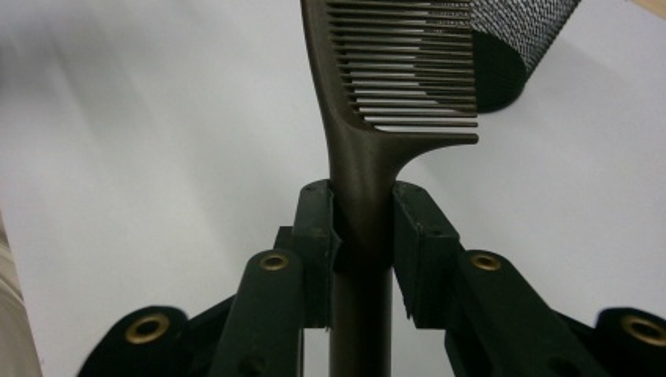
line length the surface at column 204, row 266 to the teeth at column 409, row 63 ... 17 cm
farther of the surface at column 379, row 36 and the surface at column 187, row 150 ... The surface at column 187, row 150
the teeth at column 409, row 63 depth ... 8 cm
camera-to-surface at column 46, row 145 distance ... 24 cm
range to the surface at column 132, row 91 ... 26 cm
sensor-to-surface at column 555, row 351 distance ... 5 cm
measured depth of the surface at column 526, row 242 ... 20 cm
